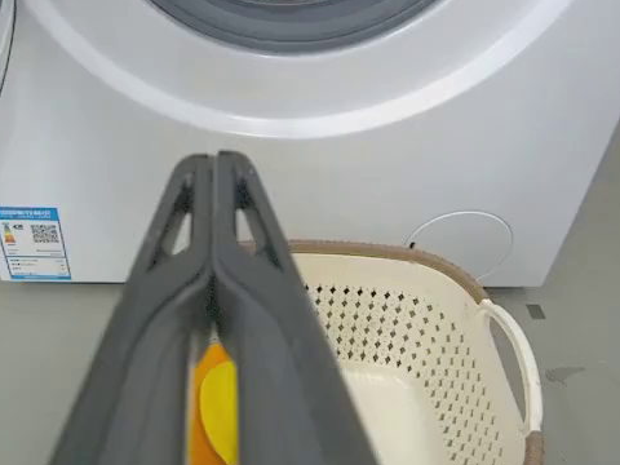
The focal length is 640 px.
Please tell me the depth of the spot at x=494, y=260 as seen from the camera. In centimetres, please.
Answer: 70.9 centimetres.
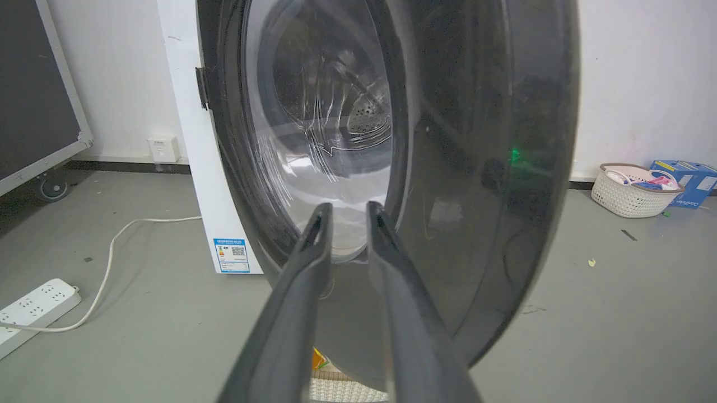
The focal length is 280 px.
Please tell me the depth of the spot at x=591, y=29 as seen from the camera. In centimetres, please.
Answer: 89.4 centimetres.
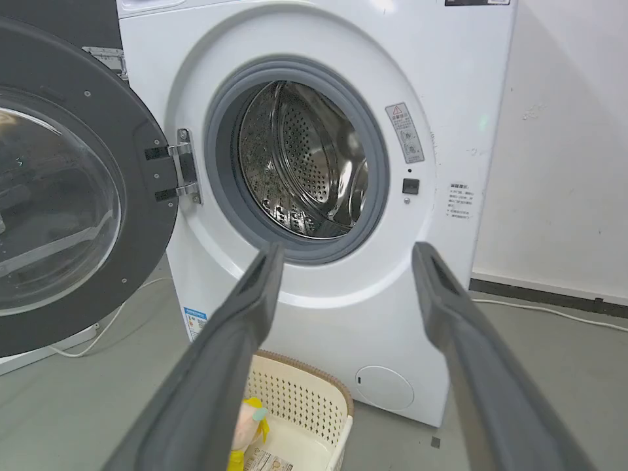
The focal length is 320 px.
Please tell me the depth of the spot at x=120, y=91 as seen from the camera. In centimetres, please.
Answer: 49.3 centimetres.
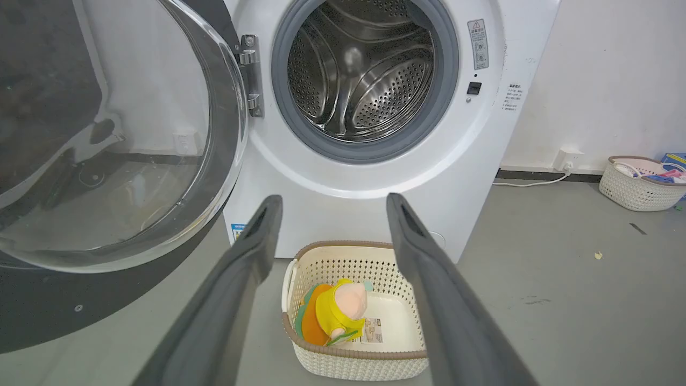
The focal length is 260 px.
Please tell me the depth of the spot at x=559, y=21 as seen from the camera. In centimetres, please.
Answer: 84.4 centimetres.
